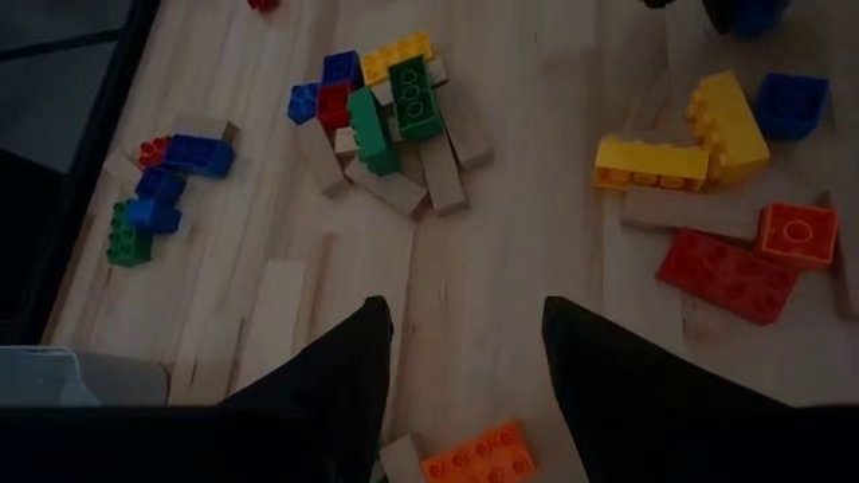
[request] Setting something down next to the orange brick at (797,230) but not between the orange brick at (797,230) and the larger green brick at (129,250), which side of the orange brick at (797,230) should it go, right or left? Answer in JSON.
[reply] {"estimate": "right"}
[request] If the larger green brick at (129,250) started tipping sideways toward the orange brick at (797,230), which side of the larger green brick at (129,250), left or right as the camera sees it, would need a brace? Answer in JSON.
[reply] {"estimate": "right"}
[request] Suppose we store range-from-camera for the larger green brick at (129,250) and the orange brick at (797,230). Which gets the minimum of the two ranges, the larger green brick at (129,250) or the orange brick at (797,230)? Answer in JSON.
[reply] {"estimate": "the orange brick"}
